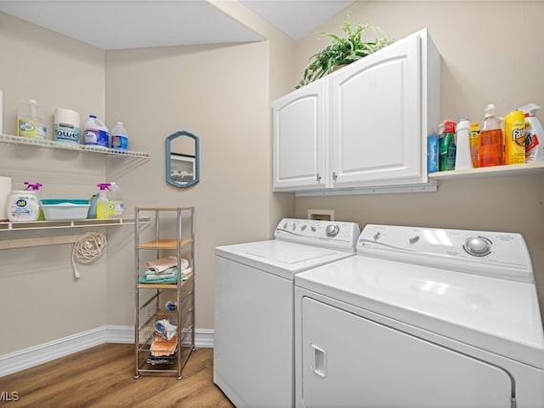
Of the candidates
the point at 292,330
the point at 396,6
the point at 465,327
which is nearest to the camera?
the point at 465,327

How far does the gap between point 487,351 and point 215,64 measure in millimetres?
2340

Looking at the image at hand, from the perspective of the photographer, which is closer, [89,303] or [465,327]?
[465,327]

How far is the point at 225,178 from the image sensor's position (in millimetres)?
2087

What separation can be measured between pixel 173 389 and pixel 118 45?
2.65 meters

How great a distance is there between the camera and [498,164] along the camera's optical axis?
1.15 m

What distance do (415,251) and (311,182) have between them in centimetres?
74

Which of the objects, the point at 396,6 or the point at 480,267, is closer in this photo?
the point at 480,267

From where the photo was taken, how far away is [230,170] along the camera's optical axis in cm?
208

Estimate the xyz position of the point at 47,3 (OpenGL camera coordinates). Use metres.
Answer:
(-1.49, 1.33, -1.59)

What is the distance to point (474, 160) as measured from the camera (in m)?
1.22

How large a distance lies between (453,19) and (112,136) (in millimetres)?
2371

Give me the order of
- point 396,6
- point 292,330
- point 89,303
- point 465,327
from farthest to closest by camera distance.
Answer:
point 89,303 → point 396,6 → point 292,330 → point 465,327

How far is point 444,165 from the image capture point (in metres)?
1.27

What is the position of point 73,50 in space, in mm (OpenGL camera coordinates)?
(-1598, 1233, -1932)

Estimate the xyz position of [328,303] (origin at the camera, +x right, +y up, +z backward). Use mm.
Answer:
(212, -382, -979)

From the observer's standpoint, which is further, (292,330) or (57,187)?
(57,187)

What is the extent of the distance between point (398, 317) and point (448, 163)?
0.85 meters

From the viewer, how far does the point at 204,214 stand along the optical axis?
2097mm

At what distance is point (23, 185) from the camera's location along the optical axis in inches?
66.4

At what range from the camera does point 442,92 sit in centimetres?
146

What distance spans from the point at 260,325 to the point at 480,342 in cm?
88

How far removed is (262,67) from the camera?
81.0 inches
